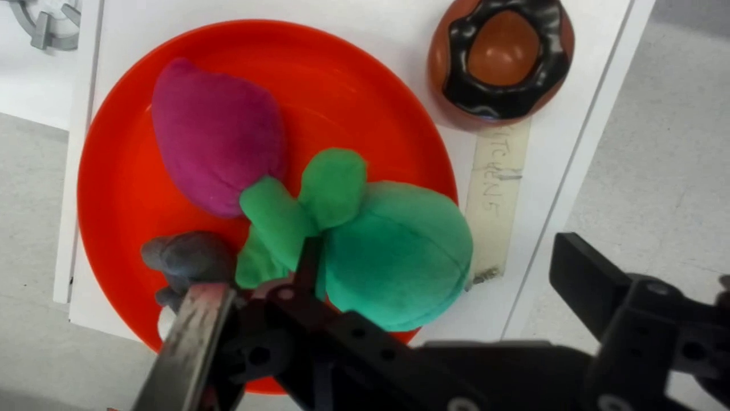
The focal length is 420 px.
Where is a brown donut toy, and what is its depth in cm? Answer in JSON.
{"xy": [503, 43], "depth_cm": 17.4}
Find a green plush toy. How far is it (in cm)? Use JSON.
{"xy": [391, 226], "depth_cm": 16.2}
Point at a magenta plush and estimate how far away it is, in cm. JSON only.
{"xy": [217, 115], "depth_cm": 17.1}
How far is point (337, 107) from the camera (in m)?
0.208
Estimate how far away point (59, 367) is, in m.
1.274
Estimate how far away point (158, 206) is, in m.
0.221
